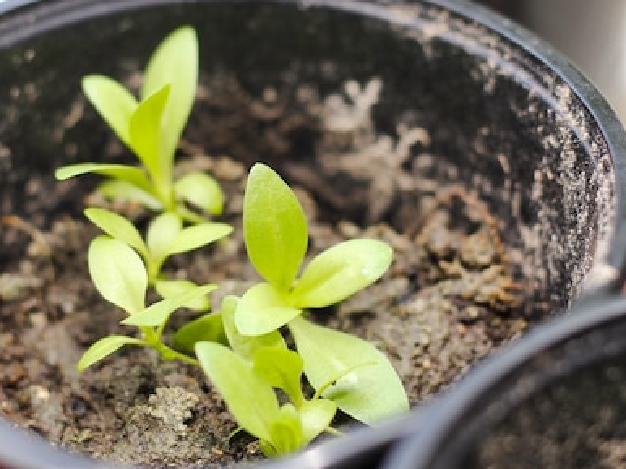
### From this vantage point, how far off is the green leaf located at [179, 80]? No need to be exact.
252 mm

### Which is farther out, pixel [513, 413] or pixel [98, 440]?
pixel [98, 440]

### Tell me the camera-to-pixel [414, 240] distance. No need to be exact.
265 mm

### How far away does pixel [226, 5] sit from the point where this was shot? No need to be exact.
260 mm

